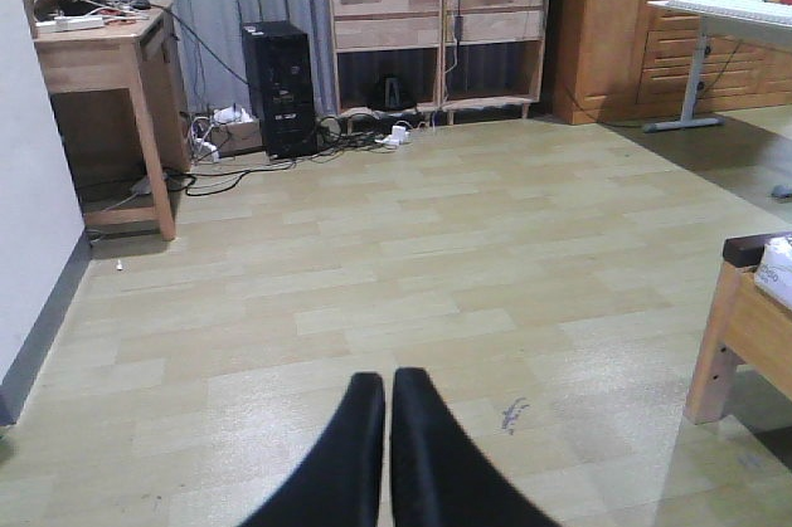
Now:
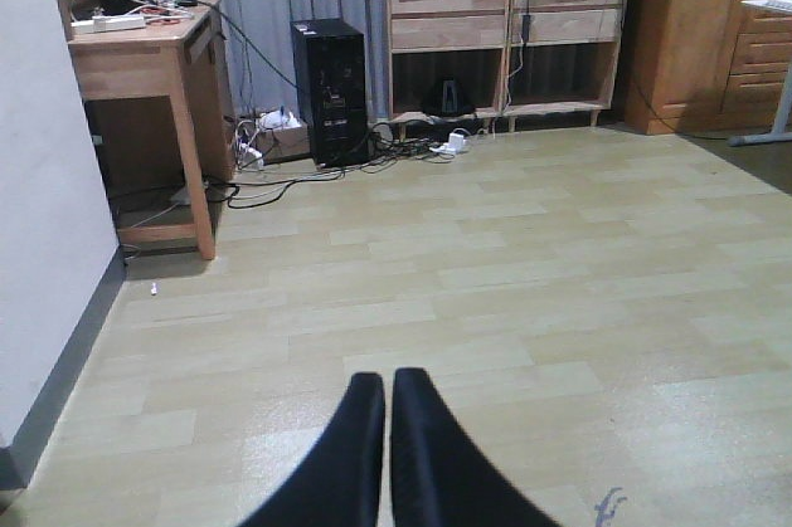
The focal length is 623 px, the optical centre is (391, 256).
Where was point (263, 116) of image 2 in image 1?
[217, 112]
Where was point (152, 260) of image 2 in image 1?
[117, 242]
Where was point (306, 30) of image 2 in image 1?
[255, 31]
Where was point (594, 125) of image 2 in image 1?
[525, 117]
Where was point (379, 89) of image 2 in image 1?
[327, 87]
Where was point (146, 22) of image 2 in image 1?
[105, 22]
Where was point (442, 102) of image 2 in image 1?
[385, 98]
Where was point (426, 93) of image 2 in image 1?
[370, 90]
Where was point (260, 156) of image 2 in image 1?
[214, 149]
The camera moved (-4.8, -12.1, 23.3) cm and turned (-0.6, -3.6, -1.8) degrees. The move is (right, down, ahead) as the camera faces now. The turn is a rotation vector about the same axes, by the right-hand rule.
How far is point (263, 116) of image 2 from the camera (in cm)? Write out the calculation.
Same point in image 1: (217, 112)
Lens distortion: small
Without the rotation = (217, 112) rotated by (0.6, 3.6, 1.8) degrees = (263, 103)
Disparity in y = 103 - 116 = -13 px
Pixels from centre = 103 - 256 = -153 px
Depth = (focal length × move down - pixels from centre × move ahead) / disparity = (623 × (-12.1) - (-153) × 23.3) / (-13) = (-7538.3 - (-3564.9)) / (-13) = -3973.4 / (-13) = 305.6 cm
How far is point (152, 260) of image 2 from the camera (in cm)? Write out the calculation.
Same point in image 1: (117, 242)
Lens distortion: small
Without the rotation = (117, 242) rotated by (0.6, 3.6, 1.8) degrees = (163, 228)
Disparity in y = 228 - 260 = -32 px
Pixels from centre = 228 - 256 = -28 px
Depth = (focal length × move down - pixels from centre × move ahead) / disparity = (623 × (-12.1) - (-28) × 23.3) / (-32) = (-7538.3 - (-652.4)) / (-32) = -6885.9 / (-32) = 215.2 cm
